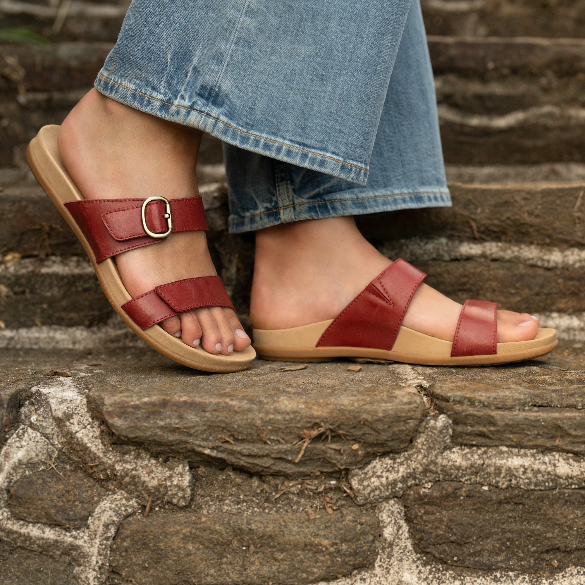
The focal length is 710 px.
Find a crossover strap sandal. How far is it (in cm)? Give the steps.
Position in the image: (393, 337)
Opposite edges: (252, 330), (554, 333)
Apparent size = sqrt((554 - 252)**2 + (333 - 330)**2) = 302 px
Real size ~ 25.9 cm
Distance from the camera = focal length * real size / apparent size = 710 * 25.9 / 302 = 60.9 cm
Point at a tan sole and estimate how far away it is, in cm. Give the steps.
Position in the image: (400, 349)
Opposite edges: (255, 345), (554, 347)
Apparent size = sqrt((554 - 255)**2 + (347 - 345)**2) = 299 px
Real size ~ 25.7 cm
Distance from the camera = focal length * real size / apparent size = 710 * 25.7 / 299 = 61.0 cm
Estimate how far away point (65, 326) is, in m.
0.73
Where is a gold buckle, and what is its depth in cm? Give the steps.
Position in the image: (164, 217)
Opposite edges: (154, 197), (161, 237)
Apparent size = sqrt((161 - 154)**2 + (237 - 197)**2) = 41 px
Real size ~ 3.3 cm
Distance from the camera = focal length * real size / apparent size = 710 * 3.3 / 41 = 57.1 cm
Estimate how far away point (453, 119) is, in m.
0.87
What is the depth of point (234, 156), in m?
0.65
